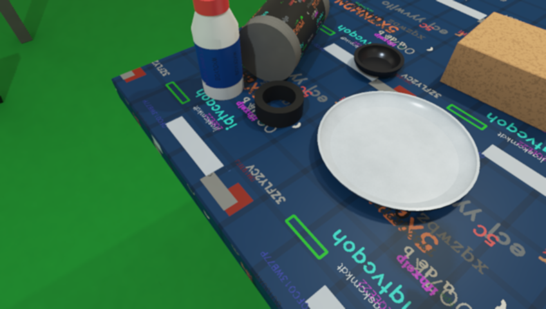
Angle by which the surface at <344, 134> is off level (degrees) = 0
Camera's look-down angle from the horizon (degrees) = 51
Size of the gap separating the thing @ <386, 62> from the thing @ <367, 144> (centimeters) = 3.0
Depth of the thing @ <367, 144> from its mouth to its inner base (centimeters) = 1.0
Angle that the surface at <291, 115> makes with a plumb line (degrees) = 0
